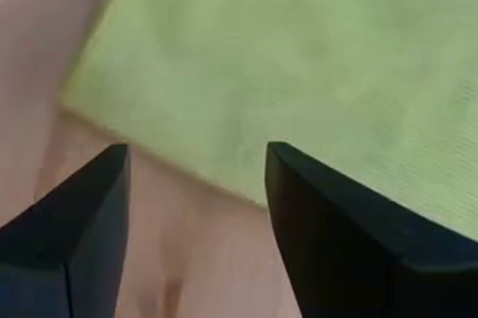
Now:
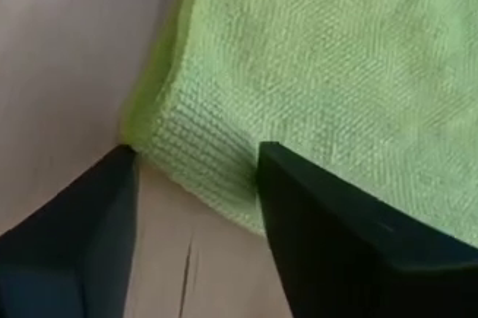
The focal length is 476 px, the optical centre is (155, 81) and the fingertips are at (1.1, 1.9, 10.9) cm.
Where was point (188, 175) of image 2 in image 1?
[117, 122]
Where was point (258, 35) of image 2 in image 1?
[179, 8]
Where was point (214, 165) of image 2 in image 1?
[141, 115]
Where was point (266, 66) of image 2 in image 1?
[185, 38]
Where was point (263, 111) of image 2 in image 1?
[182, 74]
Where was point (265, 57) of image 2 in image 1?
[184, 28]
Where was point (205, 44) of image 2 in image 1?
[133, 15]
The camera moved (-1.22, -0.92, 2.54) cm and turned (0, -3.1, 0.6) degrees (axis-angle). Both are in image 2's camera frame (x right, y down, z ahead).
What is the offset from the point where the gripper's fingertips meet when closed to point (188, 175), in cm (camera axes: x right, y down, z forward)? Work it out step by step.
In image 1: (117, 122)
Lens distortion: small
With the camera's turn undone = (117, 122) rotated by (0, 3.1, -0.6) degrees = (143, 122)
Parallax in y = 122 - 175 = -53 px
Pixels from centre = 122 - 81 = 41 px
Depth = (focal length · move down - pixels from centre · move ahead) / parallax = (476 · (-0.92) - 41 · 2.54) / (-53) = (-437.92 - 104.14) / (-53) = -542.06 / (-53) = 10.2 cm
Right of the camera = (x - centre x) · depth / focal length = (188 - 155) · 10.2 / 476 = 0.7 cm
Down from the camera = (y - centre y) · depth / focal length = (175 - 81) · 10.2 / 476 = 2.0 cm
Offset = (right, down, depth) - fingertips = (0.7, 2.0, 10.2) - (1.1, 1.9, 10.9) = (-0.4, 0.1, -0.7) cm
Would the fingertips close on that exact spot? yes
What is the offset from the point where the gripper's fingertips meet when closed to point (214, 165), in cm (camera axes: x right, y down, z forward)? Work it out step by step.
In image 1: (141, 115)
Lens distortion: small
With the camera's turn undone = (141, 115) rotated by (0, 3.1, -0.6) degrees = (167, 115)
Parallax in y = 115 - 165 = -50 px
Pixels from centre = 115 - 81 = 34 px
Depth = (focal length · move down - pixels from centre · move ahead) / parallax = (476 · (-0.92) - 34 · 2.54) / (-50) = (-437.92 - 86.36) / (-50) = -524.28 / (-50) = 10.5 cm
Right of the camera = (x - centre x) · depth / focal length = (214 - 155) · 10.5 / 476 = 1.3 cm
Down from the camera = (y - centre y) · depth / focal length = (165 - 81) · 10.5 / 476 = 1.9 cm
Offset = (right, down, depth) - fingertips = (1.3, 1.9, 10.5) - (1.1, 1.9, 10.9) = (0.2, 0.0, -0.4) cm
Would the fingertips close on that exact spot? yes
